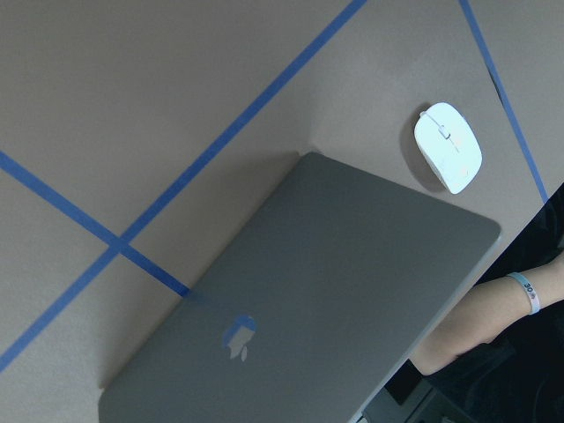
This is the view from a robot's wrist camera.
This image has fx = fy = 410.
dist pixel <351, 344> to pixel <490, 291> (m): 0.450
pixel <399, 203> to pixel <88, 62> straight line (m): 0.241
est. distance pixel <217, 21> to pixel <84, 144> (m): 0.140
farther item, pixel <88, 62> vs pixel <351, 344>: pixel <88, 62>
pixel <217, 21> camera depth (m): 0.322
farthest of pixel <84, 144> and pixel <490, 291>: pixel <490, 291>
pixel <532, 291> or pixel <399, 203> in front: pixel <399, 203>
